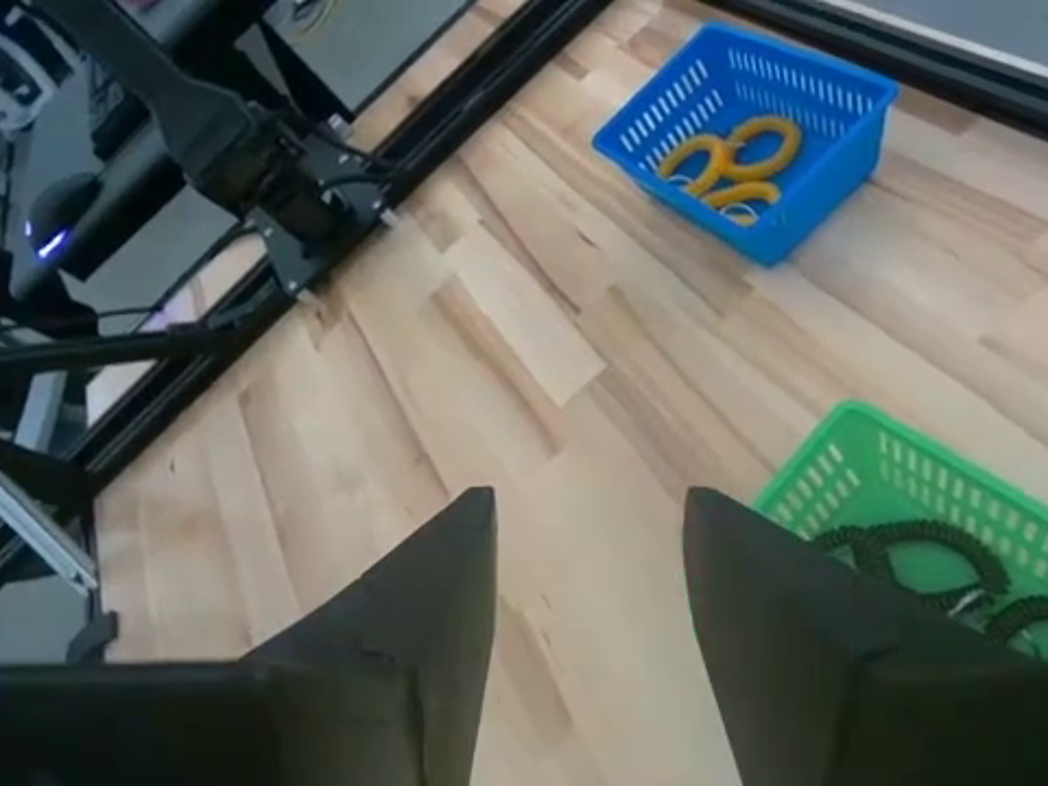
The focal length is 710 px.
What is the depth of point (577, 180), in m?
0.549
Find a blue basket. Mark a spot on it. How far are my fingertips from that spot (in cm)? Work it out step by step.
Where the fingertips would meet: at (597, 517), depth ~ 10.9 cm
Blue basket: at (830, 99), depth ~ 41.4 cm
Forward = object depth - fingertip depth = 41.4 - 10.9 = 30.5 cm
Right of the fingertips ~ 16.7 cm
Down from the fingertips ~ -19.4 cm
Total distance = sqrt(forward**2 + right**2 + down**2) = sqrt(30.5**2 + 16.7**2 + (-19.4)**2) = 39.8 cm
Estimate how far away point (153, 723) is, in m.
0.035
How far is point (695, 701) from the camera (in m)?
0.338
